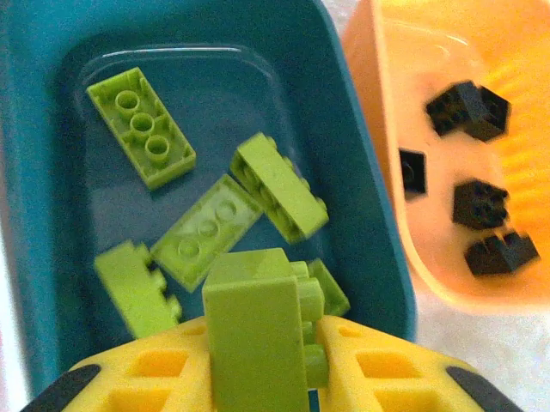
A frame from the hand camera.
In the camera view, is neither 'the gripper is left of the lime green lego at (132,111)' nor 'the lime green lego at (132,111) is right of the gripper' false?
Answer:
No.
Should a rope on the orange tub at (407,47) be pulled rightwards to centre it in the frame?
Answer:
No.
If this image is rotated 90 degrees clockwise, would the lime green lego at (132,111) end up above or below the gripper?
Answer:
Above.
